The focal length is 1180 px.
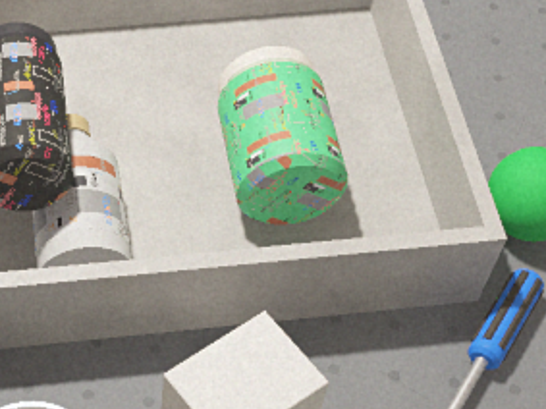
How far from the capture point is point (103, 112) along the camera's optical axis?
2.975 ft

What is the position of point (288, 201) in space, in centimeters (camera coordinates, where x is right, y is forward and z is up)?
(1.1, 83.1, 0.2)

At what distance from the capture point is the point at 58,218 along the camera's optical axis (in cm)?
76.9

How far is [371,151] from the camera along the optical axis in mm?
910

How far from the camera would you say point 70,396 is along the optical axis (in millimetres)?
762

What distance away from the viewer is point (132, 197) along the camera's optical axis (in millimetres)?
861

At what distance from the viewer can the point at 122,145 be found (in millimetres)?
889

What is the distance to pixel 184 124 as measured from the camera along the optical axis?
90.8 cm

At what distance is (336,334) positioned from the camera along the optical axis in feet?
2.665

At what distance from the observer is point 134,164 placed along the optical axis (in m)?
0.879
